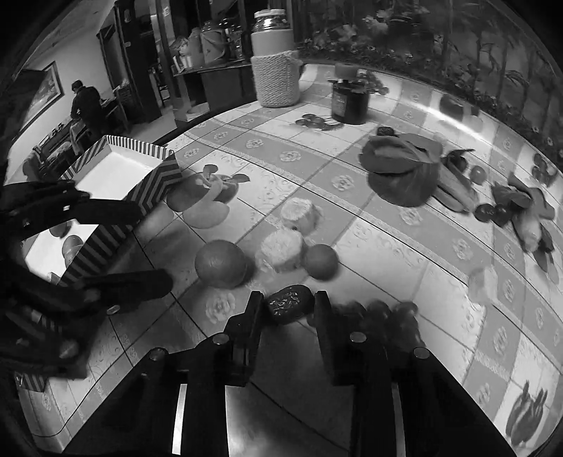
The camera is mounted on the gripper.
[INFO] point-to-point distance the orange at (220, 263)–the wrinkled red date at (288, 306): 0.04 m
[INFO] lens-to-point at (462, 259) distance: 0.14 m
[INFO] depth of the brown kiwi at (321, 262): 0.12 m
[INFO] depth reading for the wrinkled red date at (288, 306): 0.11 m
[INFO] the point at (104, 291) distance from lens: 0.07 m
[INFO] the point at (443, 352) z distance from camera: 0.10 m
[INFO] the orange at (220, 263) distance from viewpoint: 0.12 m
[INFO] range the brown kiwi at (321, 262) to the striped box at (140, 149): 0.26 m
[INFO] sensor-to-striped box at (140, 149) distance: 0.21 m
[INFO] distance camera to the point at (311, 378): 0.10 m
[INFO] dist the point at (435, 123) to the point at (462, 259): 0.28 m
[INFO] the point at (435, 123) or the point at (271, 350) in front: the point at (271, 350)
